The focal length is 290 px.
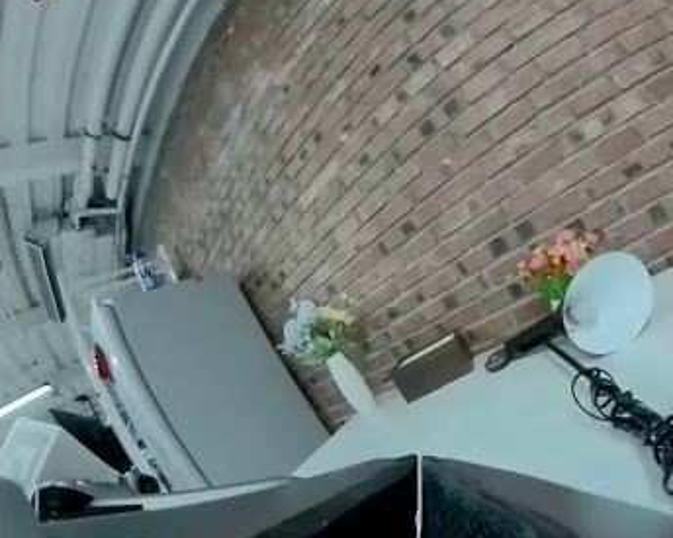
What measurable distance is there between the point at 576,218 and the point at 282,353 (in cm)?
113.5

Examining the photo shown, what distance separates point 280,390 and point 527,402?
95.9 cm

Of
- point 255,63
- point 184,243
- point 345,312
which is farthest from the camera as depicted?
point 184,243

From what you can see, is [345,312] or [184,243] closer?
[345,312]

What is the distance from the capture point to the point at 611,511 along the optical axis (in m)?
0.04

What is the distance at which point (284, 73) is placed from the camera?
98.8 centimetres

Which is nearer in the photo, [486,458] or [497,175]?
[486,458]

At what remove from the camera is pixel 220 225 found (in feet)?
4.59

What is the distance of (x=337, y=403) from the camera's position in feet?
3.65

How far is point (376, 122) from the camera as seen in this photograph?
0.80m

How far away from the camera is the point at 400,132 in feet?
2.48

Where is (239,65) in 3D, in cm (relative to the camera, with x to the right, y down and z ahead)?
(-42.3, -81.4, 114.0)

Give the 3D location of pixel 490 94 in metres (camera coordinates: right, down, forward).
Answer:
(0.325, -0.418, 0.589)

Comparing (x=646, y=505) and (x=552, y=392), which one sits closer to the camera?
(x=646, y=505)

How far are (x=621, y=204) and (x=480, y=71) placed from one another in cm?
44.4

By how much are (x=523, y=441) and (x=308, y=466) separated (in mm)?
624

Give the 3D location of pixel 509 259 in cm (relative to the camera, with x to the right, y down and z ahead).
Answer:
(40.3, -3.4, 62.4)

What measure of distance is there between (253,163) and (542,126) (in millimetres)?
984

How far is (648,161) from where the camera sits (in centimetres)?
38.5

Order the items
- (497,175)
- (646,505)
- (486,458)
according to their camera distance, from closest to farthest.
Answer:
(646,505) → (486,458) → (497,175)

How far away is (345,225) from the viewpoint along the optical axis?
0.93 meters

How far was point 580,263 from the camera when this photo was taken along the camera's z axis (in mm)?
377

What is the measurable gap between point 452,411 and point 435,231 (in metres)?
0.45
